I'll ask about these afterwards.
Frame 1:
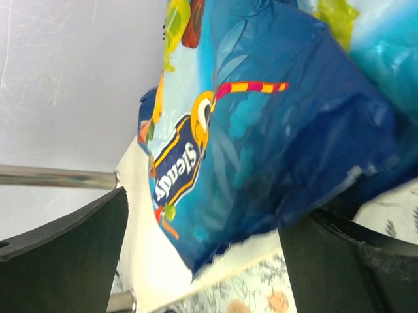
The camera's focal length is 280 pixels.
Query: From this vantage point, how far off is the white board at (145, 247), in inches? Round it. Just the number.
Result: 12
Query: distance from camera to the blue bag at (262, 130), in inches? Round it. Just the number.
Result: 4
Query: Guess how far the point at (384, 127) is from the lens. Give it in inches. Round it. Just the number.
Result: 3
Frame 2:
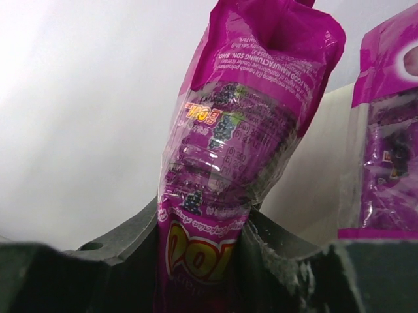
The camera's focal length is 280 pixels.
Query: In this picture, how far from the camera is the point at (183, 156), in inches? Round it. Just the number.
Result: 4
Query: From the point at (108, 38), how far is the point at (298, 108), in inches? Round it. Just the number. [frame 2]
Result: 12
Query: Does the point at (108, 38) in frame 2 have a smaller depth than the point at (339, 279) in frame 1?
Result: No.
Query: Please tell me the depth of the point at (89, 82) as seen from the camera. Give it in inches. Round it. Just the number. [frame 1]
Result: 17
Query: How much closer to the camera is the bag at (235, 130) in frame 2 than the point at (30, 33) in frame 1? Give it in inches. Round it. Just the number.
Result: 11
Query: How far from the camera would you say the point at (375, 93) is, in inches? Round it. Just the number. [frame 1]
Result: 3
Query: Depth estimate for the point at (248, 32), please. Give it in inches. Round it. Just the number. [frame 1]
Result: 4
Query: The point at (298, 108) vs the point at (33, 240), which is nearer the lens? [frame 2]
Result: point at (298, 108)
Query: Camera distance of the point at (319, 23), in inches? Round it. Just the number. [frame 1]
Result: 4
